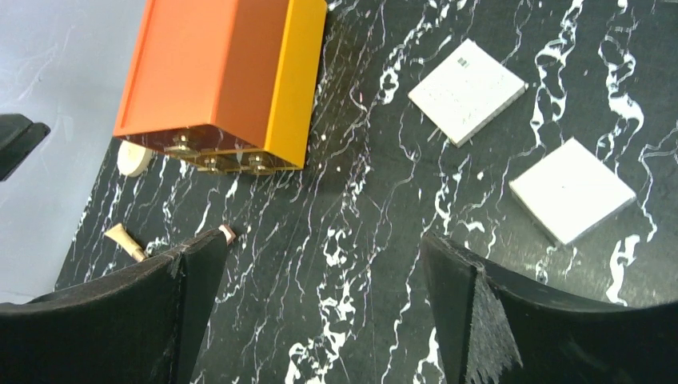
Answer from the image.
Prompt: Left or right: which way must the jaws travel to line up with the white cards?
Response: right

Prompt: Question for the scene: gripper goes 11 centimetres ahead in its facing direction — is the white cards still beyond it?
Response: yes

